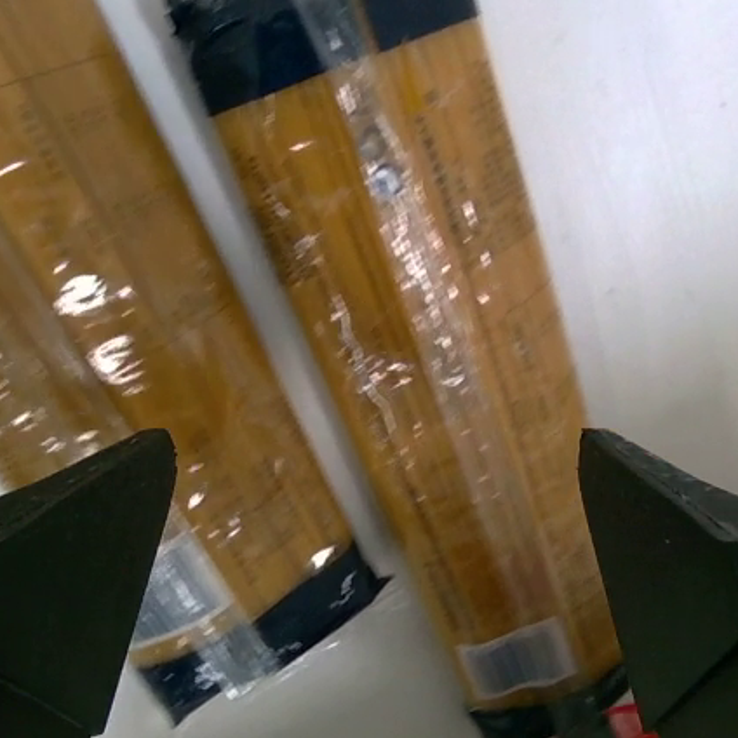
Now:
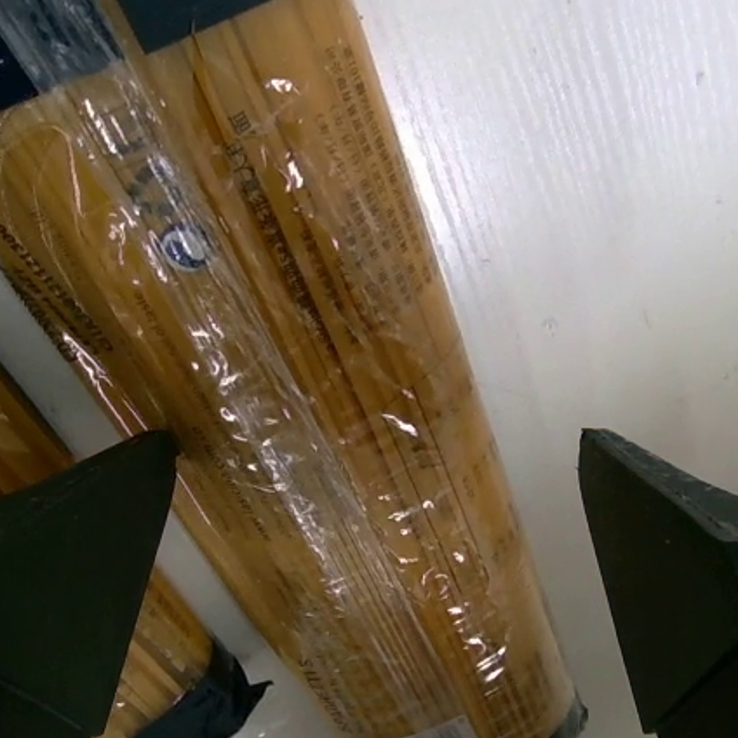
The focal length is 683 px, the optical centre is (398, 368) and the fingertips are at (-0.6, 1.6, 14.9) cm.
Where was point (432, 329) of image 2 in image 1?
[533, 265]
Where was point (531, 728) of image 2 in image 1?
[611, 642]
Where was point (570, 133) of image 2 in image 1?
[626, 143]
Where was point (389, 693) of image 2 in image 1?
[497, 596]
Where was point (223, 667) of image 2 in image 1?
[363, 550]
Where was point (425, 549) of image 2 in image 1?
[529, 447]
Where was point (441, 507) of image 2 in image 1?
[541, 405]
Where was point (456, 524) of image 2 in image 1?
[552, 426]
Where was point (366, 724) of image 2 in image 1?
[475, 623]
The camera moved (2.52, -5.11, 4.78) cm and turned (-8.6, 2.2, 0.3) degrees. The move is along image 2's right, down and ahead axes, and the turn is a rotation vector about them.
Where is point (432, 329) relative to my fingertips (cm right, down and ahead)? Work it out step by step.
Same point in image 1: (533, 265)
Lens distortion: small
Without the rotation = (533, 265) rotated by (8.6, -2.2, -0.3) degrees = (509, 157)
Disparity in y = 157 - 329 = -172 px
Pixels from centre = 157 - 368 = -211 px
Depth = (focal length × move down - pixels from centre × move ahead) / disparity = (683 × (-5.11) - (-211) × 4.78) / (-172) = (-3490.13 - (-1008.58)) / (-172) = -2481.55 / (-172) = 14.4 cm
Right of the camera = (x - centre x) × depth / focal length = (432 - 398) × 14.4 / 683 = 0.7 cm
Down from the camera = (y - centre y) × depth / focal length = (329 - 368) × 14.4 / 683 = -0.8 cm
Offset = (right, down, depth) - fingertips = (0.7, -0.8, 14.4) - (-0.6, 1.6, 14.9) = (1.3, -2.4, -0.5) cm
Would closing now pinch that exact spot? no
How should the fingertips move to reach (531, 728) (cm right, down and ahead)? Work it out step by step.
Same point in image 1: (611, 642)
Lens distortion: small
Without the rotation = (611, 642) rotated by (8.6, -2.2, -0.3) degrees = (575, 526)
Disparity in y = 526 - 728 = -202 px
Pixels from centre = 526 - 368 = 158 px
Depth = (focal length × move down - pixels from centre × move ahead) / disparity = (683 × (-5.11) - 158 × 4.78) / (-202) = (-3490.13 - 755.24) / (-202) = -4245.37 / (-202) = 21.0 cm
Right of the camera = (x - centre x) × depth / focal length = (531 - 398) × 21.0 / 683 = 4.1 cm
Down from the camera = (y - centre y) × depth / focal length = (728 - 368) × 21.0 / 683 = 11.1 cm
Offset = (right, down, depth) - fingertips = (4.1, 11.1, 21.0) - (-0.6, 1.6, 14.9) = (4.7, 9.5, 6.1) cm
Would closing now pinch that exact spot? no
